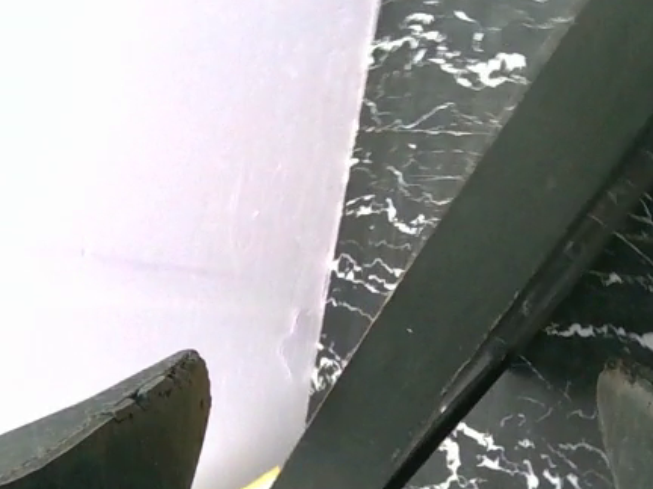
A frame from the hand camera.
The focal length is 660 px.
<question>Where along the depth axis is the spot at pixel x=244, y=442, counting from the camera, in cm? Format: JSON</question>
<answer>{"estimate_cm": 64.9}</answer>
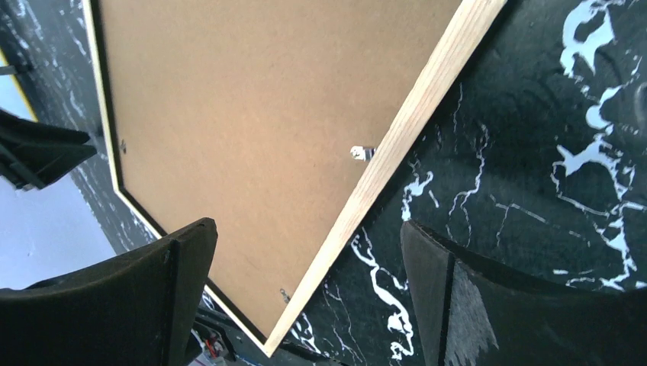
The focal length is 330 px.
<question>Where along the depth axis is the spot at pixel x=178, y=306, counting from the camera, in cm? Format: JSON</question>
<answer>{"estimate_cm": 10.9}</answer>
